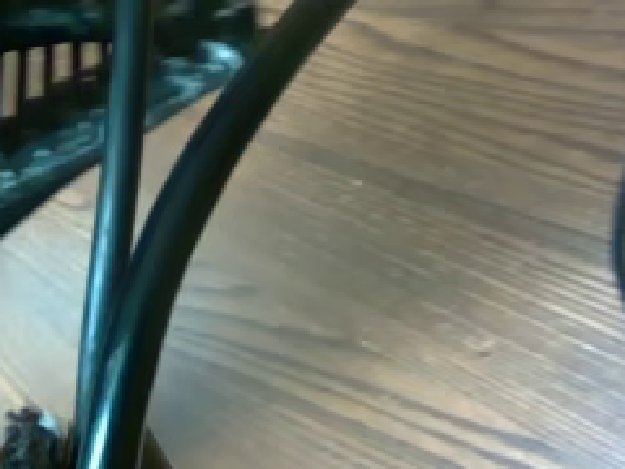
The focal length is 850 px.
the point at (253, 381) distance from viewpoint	51.0 cm
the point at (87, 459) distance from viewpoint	7.2 cm
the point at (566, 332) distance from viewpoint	38.2 cm
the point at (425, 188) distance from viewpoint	42.0 cm
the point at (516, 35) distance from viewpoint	38.2 cm
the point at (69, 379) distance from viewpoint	65.3 cm
